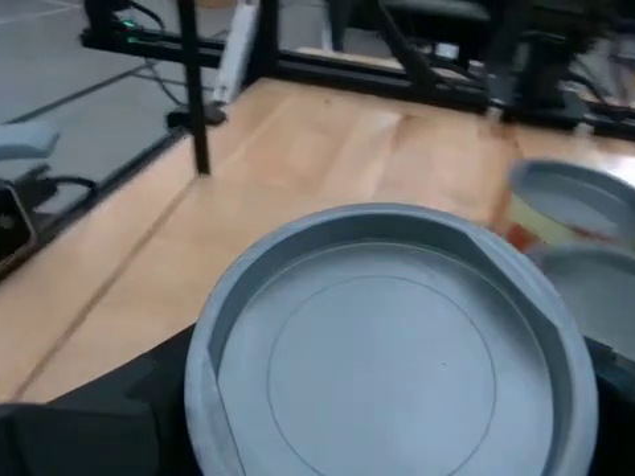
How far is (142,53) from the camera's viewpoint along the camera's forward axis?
2.029ft

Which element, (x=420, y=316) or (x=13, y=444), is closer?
(x=13, y=444)

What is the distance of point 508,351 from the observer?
78 millimetres

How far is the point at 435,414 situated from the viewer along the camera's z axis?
7.4cm

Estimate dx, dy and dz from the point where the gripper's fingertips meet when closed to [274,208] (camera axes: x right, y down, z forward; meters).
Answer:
(-0.040, -0.037, 0.155)

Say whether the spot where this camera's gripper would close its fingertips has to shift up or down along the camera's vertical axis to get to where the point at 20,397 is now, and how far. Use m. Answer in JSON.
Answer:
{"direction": "down", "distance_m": 0.037}

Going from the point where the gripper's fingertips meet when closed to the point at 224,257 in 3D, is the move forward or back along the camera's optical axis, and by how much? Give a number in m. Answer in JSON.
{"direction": "forward", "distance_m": 0.114}

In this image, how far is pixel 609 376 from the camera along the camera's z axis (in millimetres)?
64

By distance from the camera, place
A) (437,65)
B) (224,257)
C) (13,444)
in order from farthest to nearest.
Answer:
(437,65), (224,257), (13,444)

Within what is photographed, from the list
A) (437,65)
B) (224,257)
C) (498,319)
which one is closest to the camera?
(498,319)

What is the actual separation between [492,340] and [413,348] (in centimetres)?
1.5

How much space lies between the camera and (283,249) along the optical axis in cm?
8.8

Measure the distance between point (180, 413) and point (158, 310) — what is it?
133mm

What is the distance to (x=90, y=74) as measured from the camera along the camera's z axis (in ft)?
8.587

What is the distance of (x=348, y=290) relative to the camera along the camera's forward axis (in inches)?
3.43

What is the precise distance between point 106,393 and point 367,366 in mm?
43

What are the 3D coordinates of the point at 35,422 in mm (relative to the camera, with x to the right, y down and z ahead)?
(-25, 17, 39)

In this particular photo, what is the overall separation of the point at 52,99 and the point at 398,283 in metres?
2.681

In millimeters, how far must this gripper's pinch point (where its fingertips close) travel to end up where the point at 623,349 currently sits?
79

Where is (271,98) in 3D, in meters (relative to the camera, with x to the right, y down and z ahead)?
(-0.055, -0.168, 0.520)

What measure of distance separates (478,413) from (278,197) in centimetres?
21.5

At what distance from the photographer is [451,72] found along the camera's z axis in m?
0.625

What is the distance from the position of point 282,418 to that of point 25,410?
0.043m

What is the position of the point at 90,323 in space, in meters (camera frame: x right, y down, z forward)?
(-0.095, 0.036, 0.182)

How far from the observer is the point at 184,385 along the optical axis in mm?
68

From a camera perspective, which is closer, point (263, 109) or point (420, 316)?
point (420, 316)
